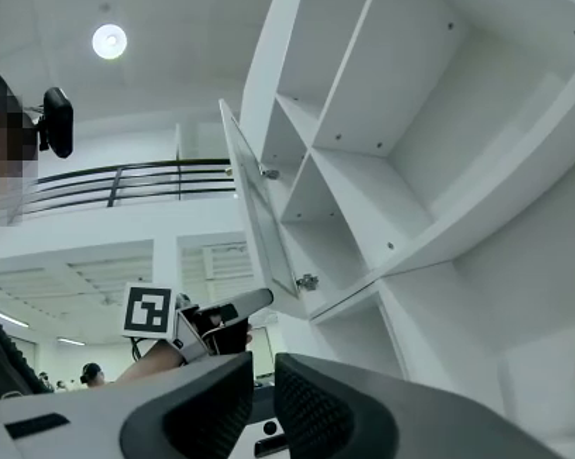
In this picture, how far from the camera is the point at [400, 192]? (in m) Use a full sentence.
Answer:
In camera coordinates, the point at [400, 192] has a depth of 0.49m.
Based on this photo, what's the distance between the point at [157, 57] and the point at [443, 272]? (in m) Use a full sentence.
Answer:
Between the point at [157, 57] and the point at [443, 272], the distance is 4.37m.
Range to the point at [219, 225]? (in m) Tell me briefly.
Answer:
The scene depth at the point at [219, 225] is 2.08m.
What's the range from the camera to the point at [157, 57]? (in m) Use a full sentence.
Answer:
The distance from the camera to the point at [157, 57] is 2.58m.
How far back from the lens is the point at [443, 272]? (in m) Use a full sentence.
Answer:
The point at [443, 272] has a depth from the camera of 0.37m.
Work out which of the point at [234, 54] and the point at [104, 176] is closer to the camera. Use a full sentence.
Answer:
In the comparison between the point at [234, 54] and the point at [104, 176], the closer to the camera is the point at [104, 176].
How far does the camera sit from the point at [93, 227]? (in m) Tell me briefly.
Answer:
The depth of the point at [93, 227] is 1.62m.
